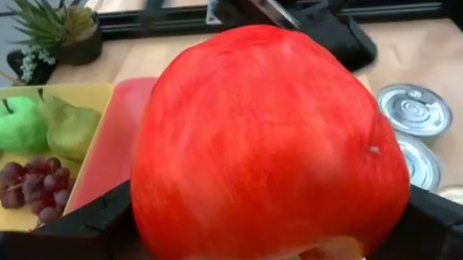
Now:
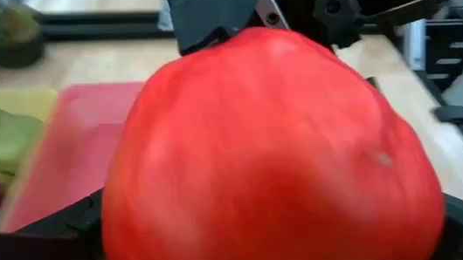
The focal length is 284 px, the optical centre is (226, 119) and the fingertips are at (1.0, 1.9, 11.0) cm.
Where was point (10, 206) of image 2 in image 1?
[77, 188]
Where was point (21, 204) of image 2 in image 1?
[84, 187]
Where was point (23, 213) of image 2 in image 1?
[88, 195]
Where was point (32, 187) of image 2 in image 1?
[95, 172]
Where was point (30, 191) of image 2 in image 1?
[91, 175]
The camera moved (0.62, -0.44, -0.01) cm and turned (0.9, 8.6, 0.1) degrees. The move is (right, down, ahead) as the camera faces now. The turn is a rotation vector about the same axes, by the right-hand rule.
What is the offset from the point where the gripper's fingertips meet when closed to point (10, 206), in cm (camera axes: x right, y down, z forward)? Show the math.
Match in image 1: (77, 188)
Lens distortion: small
Corrected for the turn = (77, 188) rotated by (-0.9, -8.6, -0.1) degrees = (17, 200)
Parallax in x = 17 - 10 = 7 px, too small to triangulate
Depth by eye: about 25.0 cm
Right of the camera: about -19.3 cm
Down from the camera: about 7.8 cm
From the fingertips = (right, down, depth) - fingertips = (-19.3, 7.8, 25.0) - (1.0, 1.9, 11.0) = (-20.3, 5.9, 14.0) cm
Between the fingers? no
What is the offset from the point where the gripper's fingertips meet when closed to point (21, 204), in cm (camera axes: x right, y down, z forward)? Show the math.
Match in image 1: (84, 187)
Lens distortion: small
Corrected for the turn = (84, 187) rotated by (-0.9, -8.6, -0.1) degrees = (25, 199)
Parallax in y = 199 - 204 = -5 px, too small to triangulate
Depth by eye: about 26.0 cm
Right of the camera: about -19.1 cm
Down from the camera: about 8.0 cm
From the fingertips = (right, down, depth) - fingertips = (-19.1, 8.0, 26.0) - (1.0, 1.9, 11.0) = (-20.1, 6.1, 15.0) cm
Between the fingers? no
